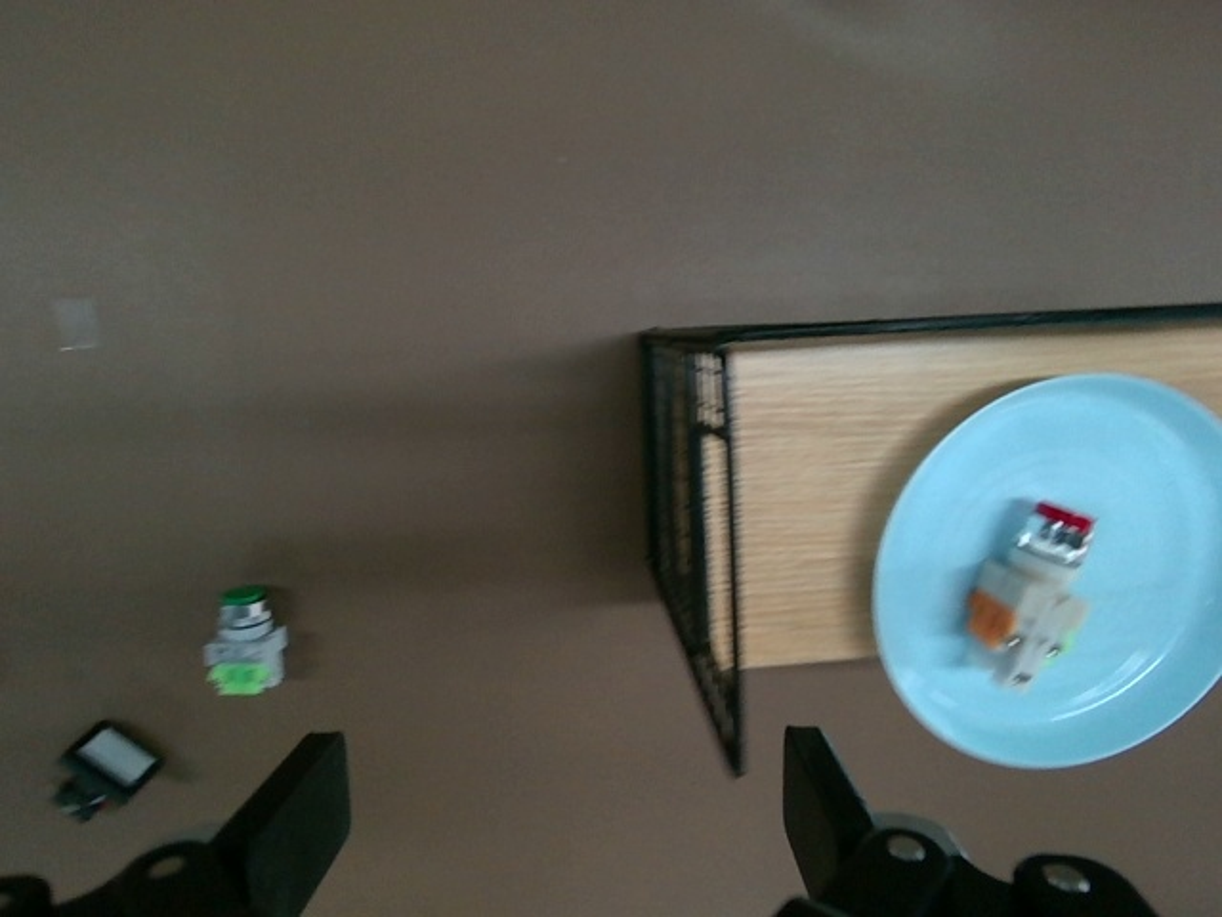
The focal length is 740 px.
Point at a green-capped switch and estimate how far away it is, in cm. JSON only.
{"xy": [243, 640], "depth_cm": 46.9}
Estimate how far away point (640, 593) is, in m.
0.509
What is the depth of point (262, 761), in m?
0.511
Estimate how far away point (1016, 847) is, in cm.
56.7
